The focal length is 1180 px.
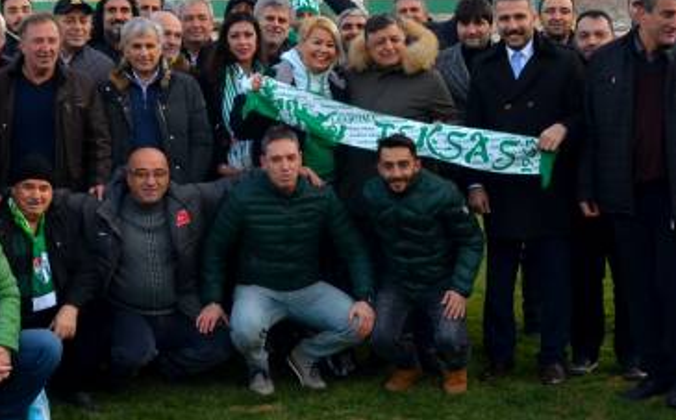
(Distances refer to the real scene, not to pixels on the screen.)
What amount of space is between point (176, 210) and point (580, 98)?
87.8 inches

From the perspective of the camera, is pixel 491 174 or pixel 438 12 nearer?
pixel 491 174

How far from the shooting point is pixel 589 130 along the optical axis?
618cm

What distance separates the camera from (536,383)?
6513 millimetres

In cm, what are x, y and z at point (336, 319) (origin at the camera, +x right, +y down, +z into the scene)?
(-1, 58, 636)

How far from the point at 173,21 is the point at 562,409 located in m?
2.94

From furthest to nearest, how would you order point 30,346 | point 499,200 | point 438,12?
point 438,12 > point 499,200 > point 30,346

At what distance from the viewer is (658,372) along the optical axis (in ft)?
20.6

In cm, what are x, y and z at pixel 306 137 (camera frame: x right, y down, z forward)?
(-18, -40, 660)

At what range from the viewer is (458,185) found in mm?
6805

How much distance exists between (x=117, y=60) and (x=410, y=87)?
1.92 metres

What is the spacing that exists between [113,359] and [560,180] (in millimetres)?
2565

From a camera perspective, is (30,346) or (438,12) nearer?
(30,346)

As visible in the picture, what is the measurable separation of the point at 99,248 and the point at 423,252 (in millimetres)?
1706

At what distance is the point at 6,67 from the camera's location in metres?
5.98

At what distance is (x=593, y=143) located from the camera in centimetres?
617

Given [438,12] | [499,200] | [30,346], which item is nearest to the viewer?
[30,346]

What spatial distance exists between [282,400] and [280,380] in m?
0.37

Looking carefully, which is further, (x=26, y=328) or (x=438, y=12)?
(x=438, y=12)

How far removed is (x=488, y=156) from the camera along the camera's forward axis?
20.8ft

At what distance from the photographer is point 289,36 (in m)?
7.85

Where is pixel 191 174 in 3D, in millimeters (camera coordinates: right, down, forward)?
(-816, -196, 6540)

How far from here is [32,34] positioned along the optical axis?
19.1 ft
